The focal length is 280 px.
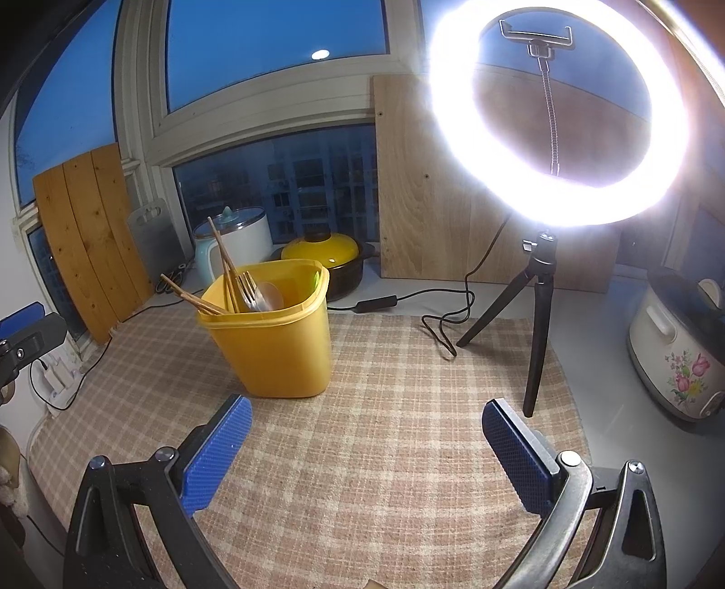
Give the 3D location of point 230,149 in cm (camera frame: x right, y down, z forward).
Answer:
(-34.0, -41.6, 55.2)

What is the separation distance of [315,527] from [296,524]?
19mm

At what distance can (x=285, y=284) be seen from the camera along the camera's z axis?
350 mm

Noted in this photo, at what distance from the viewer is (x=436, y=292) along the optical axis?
51.3 centimetres

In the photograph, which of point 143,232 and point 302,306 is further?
point 143,232

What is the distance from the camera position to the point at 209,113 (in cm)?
44.2

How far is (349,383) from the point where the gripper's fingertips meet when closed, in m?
0.230

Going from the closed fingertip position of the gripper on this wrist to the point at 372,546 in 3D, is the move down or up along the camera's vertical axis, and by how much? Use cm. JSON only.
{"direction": "down", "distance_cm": 17.4}

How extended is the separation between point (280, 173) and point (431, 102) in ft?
1.262

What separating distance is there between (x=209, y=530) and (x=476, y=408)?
337 millimetres

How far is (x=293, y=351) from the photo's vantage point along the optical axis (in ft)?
0.916

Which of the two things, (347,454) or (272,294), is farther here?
(272,294)

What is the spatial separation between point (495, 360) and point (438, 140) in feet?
1.248

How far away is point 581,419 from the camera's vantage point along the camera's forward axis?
10.13 inches

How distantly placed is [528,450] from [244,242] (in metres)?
0.547

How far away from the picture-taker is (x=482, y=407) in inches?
11.97

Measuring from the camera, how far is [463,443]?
270 millimetres

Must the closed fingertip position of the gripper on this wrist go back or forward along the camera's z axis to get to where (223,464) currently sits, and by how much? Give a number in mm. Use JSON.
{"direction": "back", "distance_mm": 53}

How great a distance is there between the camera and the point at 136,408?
0.309 metres

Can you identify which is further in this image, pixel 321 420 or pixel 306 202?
pixel 306 202

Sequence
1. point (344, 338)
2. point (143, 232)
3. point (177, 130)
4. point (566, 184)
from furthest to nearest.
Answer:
point (143, 232) → point (177, 130) → point (344, 338) → point (566, 184)

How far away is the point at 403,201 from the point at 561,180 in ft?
1.070

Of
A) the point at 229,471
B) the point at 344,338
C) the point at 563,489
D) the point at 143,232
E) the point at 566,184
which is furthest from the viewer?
the point at 143,232

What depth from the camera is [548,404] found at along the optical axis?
28.8cm

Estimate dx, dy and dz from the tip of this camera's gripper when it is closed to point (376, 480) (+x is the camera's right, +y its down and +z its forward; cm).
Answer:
(1.1, 13.1, 11.7)

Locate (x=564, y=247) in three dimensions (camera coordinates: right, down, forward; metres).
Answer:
(0.411, -0.137, 0.455)

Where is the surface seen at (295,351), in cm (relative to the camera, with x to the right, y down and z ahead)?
(-7.2, 3.8, 28.0)
